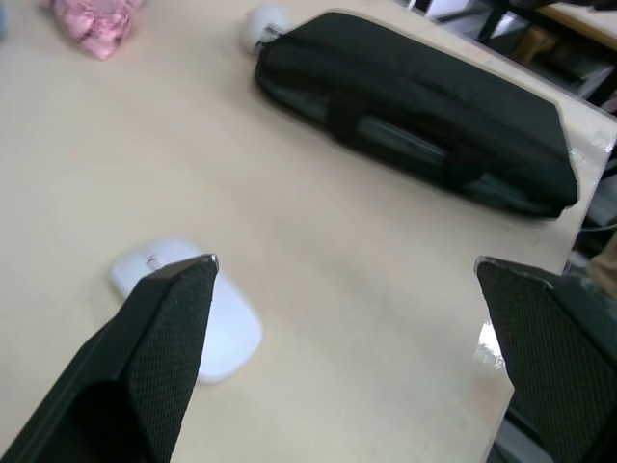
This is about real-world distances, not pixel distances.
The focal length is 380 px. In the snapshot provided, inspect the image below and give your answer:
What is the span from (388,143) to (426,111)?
0.048 meters

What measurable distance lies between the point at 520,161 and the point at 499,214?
56mm

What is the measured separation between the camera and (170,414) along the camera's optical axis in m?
0.070

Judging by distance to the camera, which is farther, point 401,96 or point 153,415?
point 401,96

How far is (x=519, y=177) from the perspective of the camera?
0.380 metres

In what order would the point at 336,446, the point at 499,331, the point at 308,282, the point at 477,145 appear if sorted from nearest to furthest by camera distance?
the point at 499,331 → the point at 336,446 → the point at 308,282 → the point at 477,145

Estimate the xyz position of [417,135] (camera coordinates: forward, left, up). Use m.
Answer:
(0.394, -0.114, 0.098)

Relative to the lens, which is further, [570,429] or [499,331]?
[499,331]

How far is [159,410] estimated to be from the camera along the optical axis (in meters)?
0.066

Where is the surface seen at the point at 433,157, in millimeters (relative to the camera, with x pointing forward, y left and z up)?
(390, -128, 74)

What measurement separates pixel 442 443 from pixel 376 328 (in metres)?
0.079

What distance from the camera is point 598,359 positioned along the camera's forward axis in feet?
0.199

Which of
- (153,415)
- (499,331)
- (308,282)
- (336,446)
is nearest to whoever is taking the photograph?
(153,415)

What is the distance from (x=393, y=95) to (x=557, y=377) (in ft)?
1.183

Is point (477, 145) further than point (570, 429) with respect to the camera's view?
Yes

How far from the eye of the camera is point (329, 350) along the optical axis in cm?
25.1

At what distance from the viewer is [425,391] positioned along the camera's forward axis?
243mm

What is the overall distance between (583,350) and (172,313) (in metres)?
0.073

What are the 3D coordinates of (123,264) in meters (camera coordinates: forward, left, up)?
(0.263, 0.128, -0.024)

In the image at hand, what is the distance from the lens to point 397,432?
8.77 inches

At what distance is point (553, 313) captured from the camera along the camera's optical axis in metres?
0.070

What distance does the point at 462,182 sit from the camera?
0.388 metres
